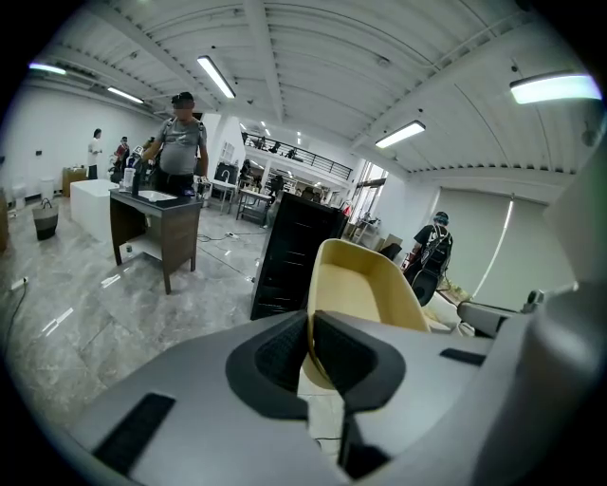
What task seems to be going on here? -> The gripper seems to be picking up or moving a yellow tray-like container.
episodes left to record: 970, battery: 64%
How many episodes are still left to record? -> 970 episodes
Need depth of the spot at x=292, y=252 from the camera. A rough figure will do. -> Looks like 3 feet.
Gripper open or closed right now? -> Nearly closed, on the rim of something
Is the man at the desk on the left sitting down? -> No, he's standing.
